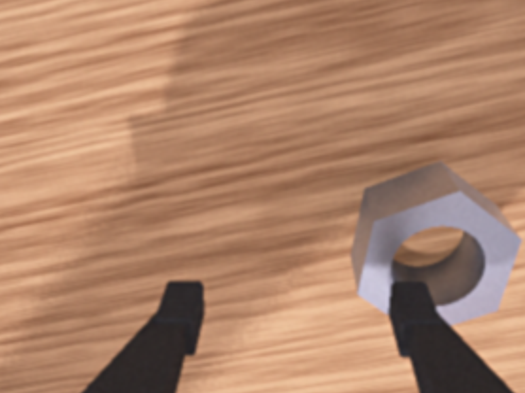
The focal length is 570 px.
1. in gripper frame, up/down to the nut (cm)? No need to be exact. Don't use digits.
two centimetres up
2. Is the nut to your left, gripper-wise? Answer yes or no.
no
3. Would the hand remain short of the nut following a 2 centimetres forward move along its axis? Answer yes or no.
no
